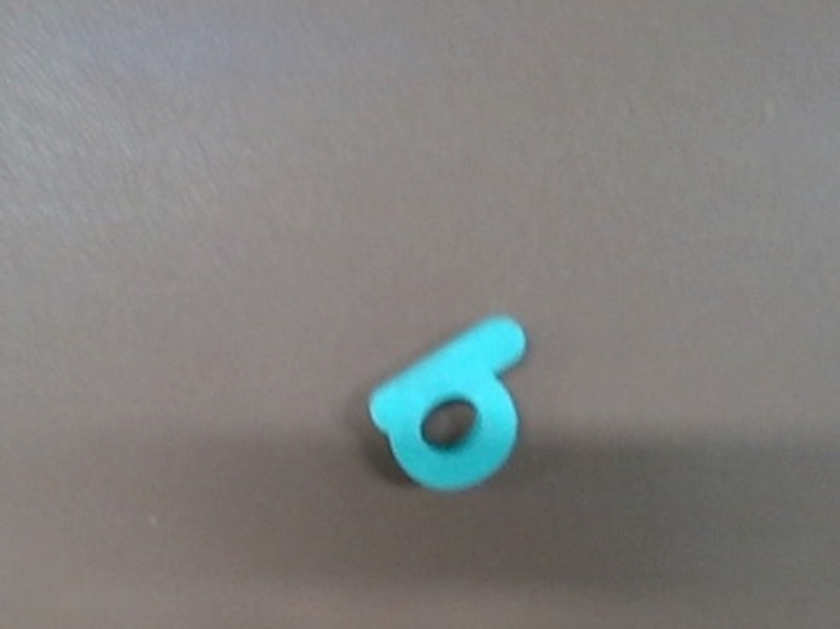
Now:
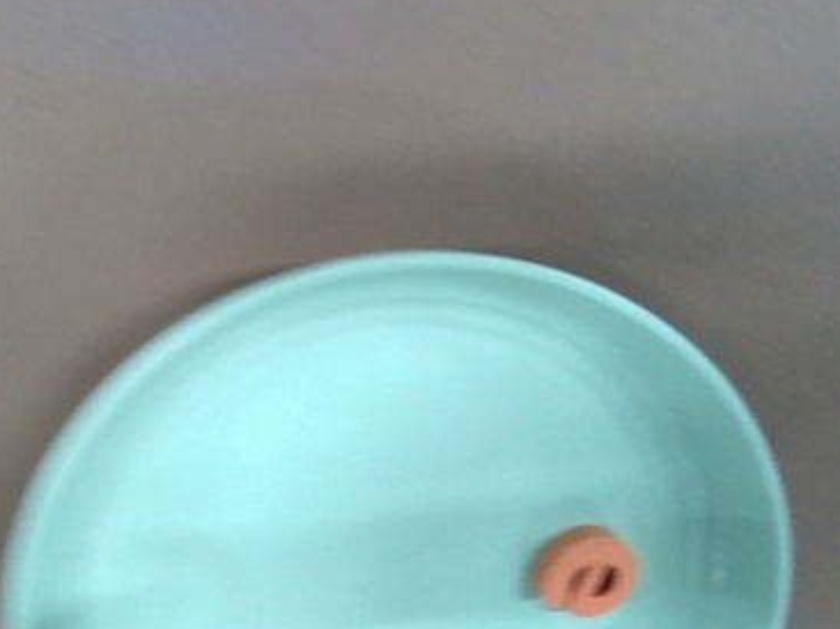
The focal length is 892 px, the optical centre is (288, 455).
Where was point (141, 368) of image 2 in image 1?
out of view
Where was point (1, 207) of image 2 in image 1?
out of view
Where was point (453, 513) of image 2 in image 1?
out of view
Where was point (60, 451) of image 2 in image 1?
out of view
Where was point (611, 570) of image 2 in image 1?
out of view
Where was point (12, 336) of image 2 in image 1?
out of view
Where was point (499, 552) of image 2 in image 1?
out of view
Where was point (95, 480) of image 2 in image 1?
out of view
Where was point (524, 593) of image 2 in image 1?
out of view
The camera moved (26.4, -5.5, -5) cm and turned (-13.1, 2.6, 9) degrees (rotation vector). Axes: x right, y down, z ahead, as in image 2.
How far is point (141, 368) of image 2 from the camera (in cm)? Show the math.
In image 1: out of view, so can't triangulate
Estimated depth ≈ 19.6 cm
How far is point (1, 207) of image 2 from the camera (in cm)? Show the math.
In image 1: out of view, so can't triangulate
Estimated depth ≈ 20.5 cm
